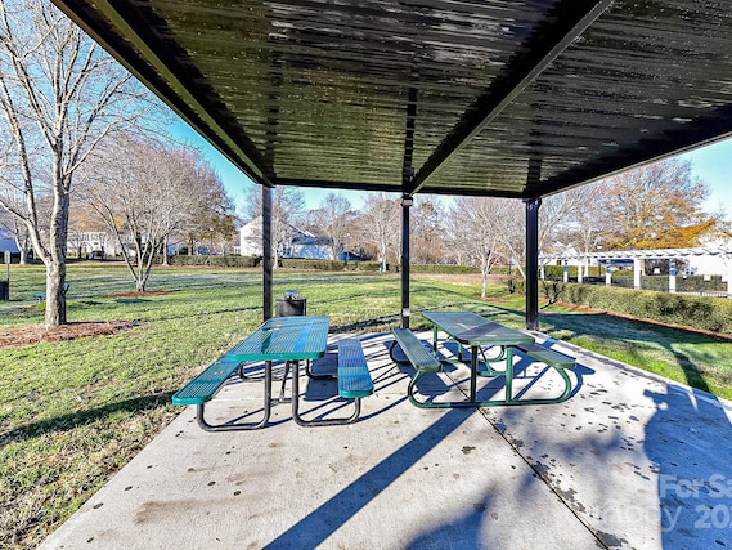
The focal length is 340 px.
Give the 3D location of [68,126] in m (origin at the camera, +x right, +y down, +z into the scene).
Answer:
(-6.17, -3.09, 7.36)

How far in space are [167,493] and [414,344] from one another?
2.57 metres

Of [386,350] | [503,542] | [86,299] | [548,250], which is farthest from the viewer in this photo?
[548,250]

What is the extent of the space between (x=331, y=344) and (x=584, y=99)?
15.2ft

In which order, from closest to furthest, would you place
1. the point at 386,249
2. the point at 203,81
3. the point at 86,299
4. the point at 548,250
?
the point at 203,81
the point at 86,299
the point at 548,250
the point at 386,249

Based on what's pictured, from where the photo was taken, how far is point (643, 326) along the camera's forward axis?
886 cm

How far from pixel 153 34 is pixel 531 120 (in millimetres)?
3509

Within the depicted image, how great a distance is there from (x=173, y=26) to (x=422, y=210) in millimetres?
38373

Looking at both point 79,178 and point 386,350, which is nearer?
point 386,350

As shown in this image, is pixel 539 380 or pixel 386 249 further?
pixel 386 249

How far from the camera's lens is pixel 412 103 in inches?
133

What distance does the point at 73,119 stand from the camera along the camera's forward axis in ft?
24.4

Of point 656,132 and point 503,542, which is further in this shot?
point 656,132

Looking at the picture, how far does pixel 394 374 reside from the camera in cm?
437

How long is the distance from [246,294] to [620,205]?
23.3 metres

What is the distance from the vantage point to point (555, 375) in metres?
4.35

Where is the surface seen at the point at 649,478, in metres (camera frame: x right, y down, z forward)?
(1.96, 1.40, 2.25)

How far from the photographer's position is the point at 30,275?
70.8 ft

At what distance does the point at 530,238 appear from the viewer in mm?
6840

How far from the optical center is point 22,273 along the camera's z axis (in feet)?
73.8

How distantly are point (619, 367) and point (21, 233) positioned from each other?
119ft

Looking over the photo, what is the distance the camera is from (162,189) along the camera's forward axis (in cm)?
1349

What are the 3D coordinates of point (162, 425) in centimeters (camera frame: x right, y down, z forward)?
(-184, 137, 318)
